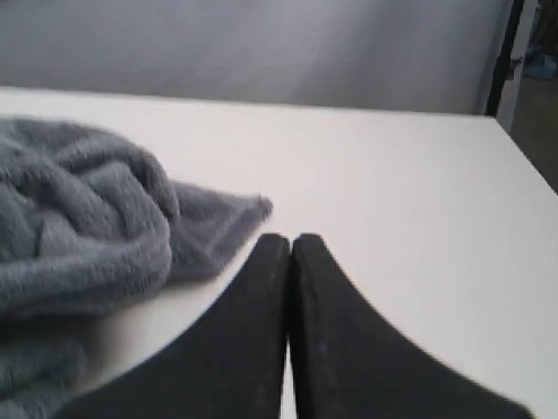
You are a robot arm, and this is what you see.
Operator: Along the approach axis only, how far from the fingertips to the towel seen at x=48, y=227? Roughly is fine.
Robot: ~0.20 metres
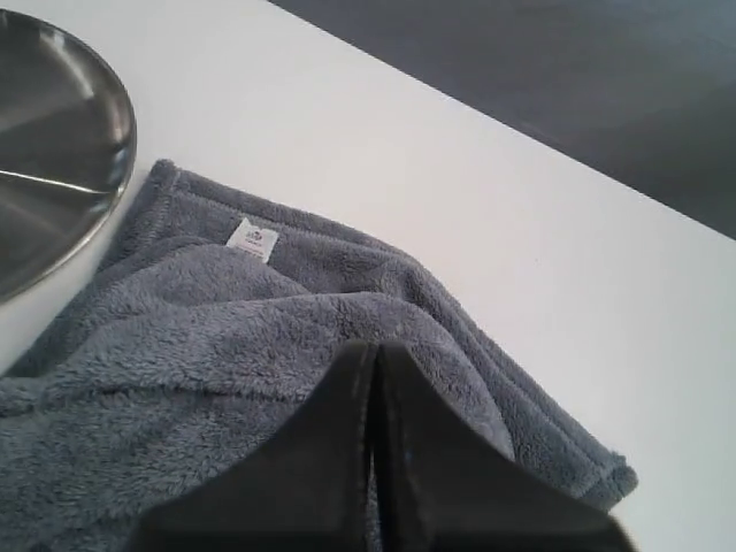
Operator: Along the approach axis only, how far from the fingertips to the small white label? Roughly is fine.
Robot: ~0.26 metres
